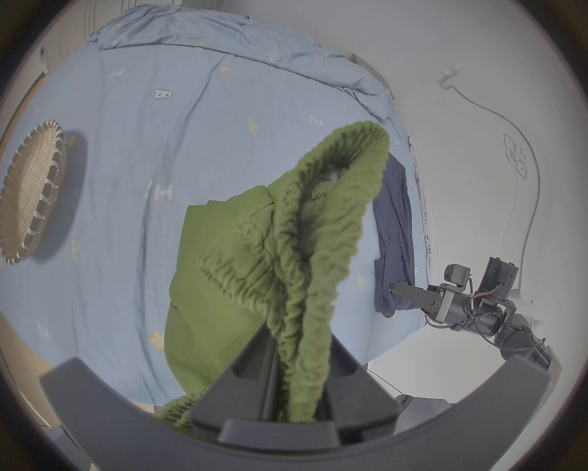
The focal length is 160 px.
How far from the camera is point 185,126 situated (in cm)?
23.7

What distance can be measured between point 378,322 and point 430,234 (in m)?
0.564

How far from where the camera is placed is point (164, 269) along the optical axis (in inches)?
7.93

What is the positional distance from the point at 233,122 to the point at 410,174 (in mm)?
816

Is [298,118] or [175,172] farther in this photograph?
[298,118]

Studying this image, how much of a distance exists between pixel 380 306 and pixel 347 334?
4.95 inches

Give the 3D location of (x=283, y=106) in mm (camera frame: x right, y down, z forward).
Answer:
(-28, -343, 353)

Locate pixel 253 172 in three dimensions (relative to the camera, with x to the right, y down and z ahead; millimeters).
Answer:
(-78, -124, 293)

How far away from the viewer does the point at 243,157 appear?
0.287m

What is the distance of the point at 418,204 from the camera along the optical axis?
65.4 centimetres

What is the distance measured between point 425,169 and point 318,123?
2.354 ft

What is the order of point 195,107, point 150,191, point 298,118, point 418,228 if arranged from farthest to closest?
point 418,228 → point 298,118 → point 195,107 → point 150,191

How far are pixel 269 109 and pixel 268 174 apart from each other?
197 millimetres

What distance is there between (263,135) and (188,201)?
0.213 meters

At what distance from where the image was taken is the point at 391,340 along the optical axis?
42.7 cm

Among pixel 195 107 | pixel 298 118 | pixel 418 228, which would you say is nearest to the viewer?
pixel 195 107

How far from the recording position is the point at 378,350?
0.393 m

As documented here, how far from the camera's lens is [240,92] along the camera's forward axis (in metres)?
0.300

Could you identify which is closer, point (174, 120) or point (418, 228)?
point (174, 120)

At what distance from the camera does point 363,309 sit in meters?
0.379

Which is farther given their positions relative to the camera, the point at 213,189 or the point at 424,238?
the point at 424,238

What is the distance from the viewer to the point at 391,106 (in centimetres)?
74.6

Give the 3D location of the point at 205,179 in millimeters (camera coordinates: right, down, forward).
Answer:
(-155, -99, 249)
